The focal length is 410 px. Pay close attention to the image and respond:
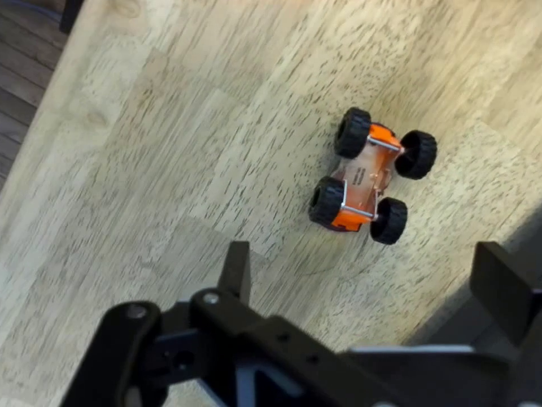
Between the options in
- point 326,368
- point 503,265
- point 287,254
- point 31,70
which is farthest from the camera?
point 31,70

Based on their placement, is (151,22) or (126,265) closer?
(151,22)

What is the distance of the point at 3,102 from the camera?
44.90 inches

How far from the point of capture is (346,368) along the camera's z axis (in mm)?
79

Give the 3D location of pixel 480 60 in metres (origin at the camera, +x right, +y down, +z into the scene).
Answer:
(0.126, -0.086, 0.247)

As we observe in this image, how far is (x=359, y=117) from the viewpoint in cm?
23.4

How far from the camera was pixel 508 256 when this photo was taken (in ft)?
0.45

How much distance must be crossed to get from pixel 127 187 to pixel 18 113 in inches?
42.84

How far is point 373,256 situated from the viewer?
11.41 inches

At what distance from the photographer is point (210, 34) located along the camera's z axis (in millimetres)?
239

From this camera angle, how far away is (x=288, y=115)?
25.5 centimetres

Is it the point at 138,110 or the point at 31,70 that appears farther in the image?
the point at 31,70

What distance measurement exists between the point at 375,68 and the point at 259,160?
0.295 ft

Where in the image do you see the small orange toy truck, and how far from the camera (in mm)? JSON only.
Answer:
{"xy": [363, 180], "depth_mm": 260}

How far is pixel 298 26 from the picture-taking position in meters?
0.24

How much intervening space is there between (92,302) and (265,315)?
0.403 ft

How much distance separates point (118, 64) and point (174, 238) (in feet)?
0.37

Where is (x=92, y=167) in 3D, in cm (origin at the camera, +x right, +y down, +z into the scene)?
(-11.2, -2.3, 26.5)
